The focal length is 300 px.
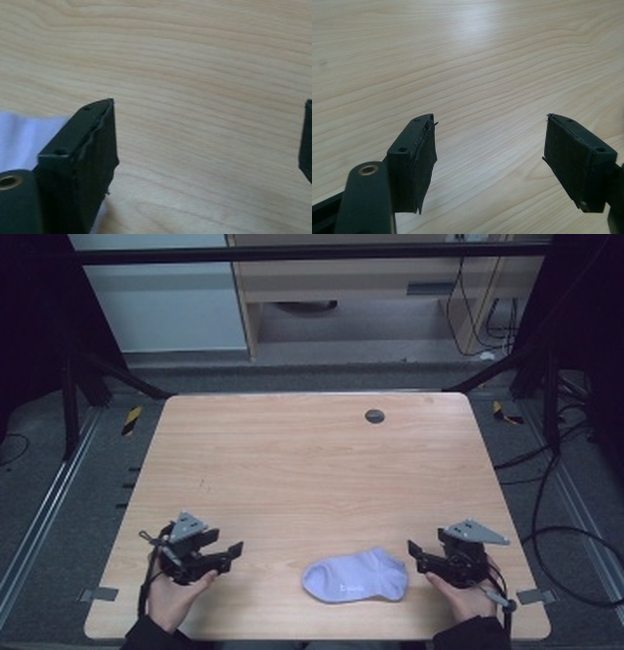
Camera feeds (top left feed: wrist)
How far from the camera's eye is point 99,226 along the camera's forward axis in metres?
0.138

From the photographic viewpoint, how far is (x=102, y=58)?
0.647 feet

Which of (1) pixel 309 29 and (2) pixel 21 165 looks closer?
(2) pixel 21 165

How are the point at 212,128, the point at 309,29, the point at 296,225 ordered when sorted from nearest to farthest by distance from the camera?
the point at 296,225
the point at 212,128
the point at 309,29

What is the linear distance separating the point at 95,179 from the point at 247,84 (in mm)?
112

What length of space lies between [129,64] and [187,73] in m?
0.039

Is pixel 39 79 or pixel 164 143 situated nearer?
pixel 164 143

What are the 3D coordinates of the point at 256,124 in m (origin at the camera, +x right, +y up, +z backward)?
(0.051, -0.004, -0.151)

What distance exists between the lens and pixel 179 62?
0.183 m

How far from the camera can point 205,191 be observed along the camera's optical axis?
0.452 ft

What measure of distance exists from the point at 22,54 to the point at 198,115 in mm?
132

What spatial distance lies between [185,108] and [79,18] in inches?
4.57

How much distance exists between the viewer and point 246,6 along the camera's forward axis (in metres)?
0.201

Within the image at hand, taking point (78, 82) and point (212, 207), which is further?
point (78, 82)

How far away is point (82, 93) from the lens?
184 mm

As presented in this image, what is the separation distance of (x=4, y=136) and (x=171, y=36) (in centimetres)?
11.4

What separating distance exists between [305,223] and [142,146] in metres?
0.083

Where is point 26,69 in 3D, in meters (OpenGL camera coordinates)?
(-0.084, 0.031, -0.204)

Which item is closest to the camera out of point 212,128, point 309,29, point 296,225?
point 296,225

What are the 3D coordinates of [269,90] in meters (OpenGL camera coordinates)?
(0.063, 0.015, -0.161)

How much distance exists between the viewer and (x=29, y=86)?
7.67 inches

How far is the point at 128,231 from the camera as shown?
0.135 m

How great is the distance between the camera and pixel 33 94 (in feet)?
0.624
